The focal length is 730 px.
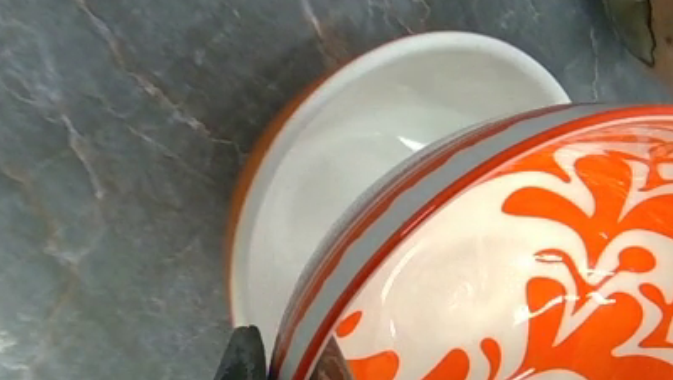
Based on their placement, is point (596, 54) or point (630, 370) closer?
point (630, 370)

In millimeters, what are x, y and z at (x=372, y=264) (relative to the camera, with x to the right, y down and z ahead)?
(5, 11, 106)

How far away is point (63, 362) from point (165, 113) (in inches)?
3.18

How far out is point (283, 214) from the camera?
216 mm

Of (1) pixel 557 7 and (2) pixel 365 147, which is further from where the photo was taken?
(1) pixel 557 7

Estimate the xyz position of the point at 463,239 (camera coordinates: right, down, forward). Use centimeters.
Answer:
(2.8, 1.1, 16.6)

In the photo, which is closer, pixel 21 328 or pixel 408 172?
pixel 408 172

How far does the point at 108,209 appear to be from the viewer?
0.208 metres

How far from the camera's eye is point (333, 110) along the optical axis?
0.206 metres

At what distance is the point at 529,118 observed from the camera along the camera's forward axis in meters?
0.121

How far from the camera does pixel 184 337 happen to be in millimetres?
229

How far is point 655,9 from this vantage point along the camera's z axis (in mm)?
224

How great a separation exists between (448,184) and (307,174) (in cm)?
11.1

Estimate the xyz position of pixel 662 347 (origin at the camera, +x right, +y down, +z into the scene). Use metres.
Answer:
(0.075, 0.037, 0.169)

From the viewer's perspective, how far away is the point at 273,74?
225 mm

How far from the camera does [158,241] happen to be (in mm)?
218

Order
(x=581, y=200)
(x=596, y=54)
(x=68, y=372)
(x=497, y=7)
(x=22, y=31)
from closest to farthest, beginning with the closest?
(x=581, y=200) → (x=22, y=31) → (x=68, y=372) → (x=497, y=7) → (x=596, y=54)

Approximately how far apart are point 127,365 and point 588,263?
0.139 meters

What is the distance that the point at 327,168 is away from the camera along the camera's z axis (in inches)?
8.80

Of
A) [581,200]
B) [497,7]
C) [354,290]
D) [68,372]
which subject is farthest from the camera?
[497,7]

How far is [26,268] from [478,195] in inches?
4.99

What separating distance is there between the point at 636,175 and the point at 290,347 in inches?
3.49

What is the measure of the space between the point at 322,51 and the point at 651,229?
113 mm
